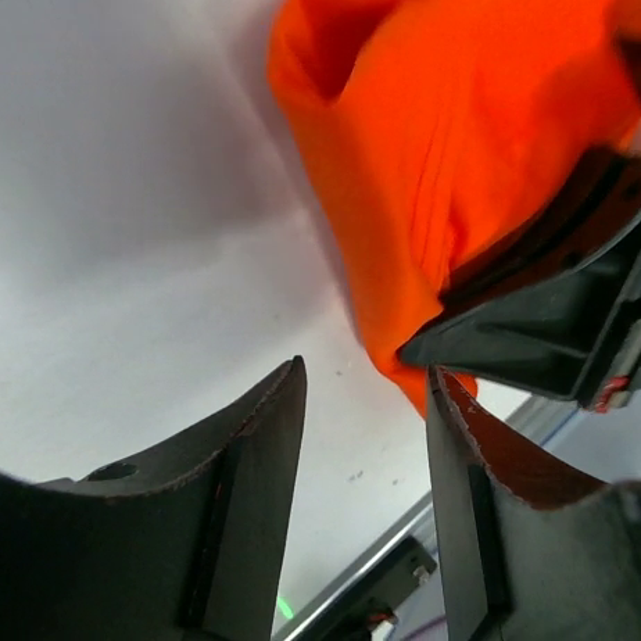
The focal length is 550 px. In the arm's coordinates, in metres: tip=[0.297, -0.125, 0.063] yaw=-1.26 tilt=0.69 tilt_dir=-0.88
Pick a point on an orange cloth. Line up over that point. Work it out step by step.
Orange cloth: at (446, 99)
Going straight down, the gripper lands at: (266, 279)
Error right in the picture ≈ 0.048 m
Error up in the picture ≈ 0.060 m
Picture right, in the arm's axes = (cos(yaw), sin(yaw)) = (cos(-1.26), sin(-1.26)) = (0.306, -0.952)
Picture up, in the arm's axes = (-sin(yaw), cos(yaw)) = (0.952, 0.306)
Move = error right × picture right + error up × picture up = 0.048 × (0.306, -0.952) + 0.060 × (0.952, 0.306) = (0.072, -0.027) m
Target = tip + move = (0.297, -0.125) + (0.072, -0.027) = (0.369, -0.152) m
Distance to move = √(0.072² + (-0.027)²) = 0.077 m
Lined up to begin with (within 0.02 m)? 0.077 ≥ 0.02, so no
